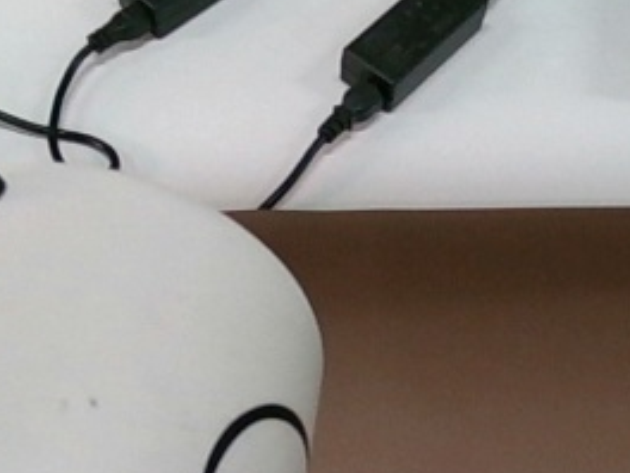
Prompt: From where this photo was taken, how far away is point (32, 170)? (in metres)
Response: Approximately 0.143 m

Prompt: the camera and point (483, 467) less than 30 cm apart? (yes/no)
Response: No

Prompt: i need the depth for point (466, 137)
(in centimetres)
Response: Approximately 62.7 cm

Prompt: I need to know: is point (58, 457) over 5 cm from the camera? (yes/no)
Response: Yes

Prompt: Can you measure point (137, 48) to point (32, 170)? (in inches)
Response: Approximately 20.6 in

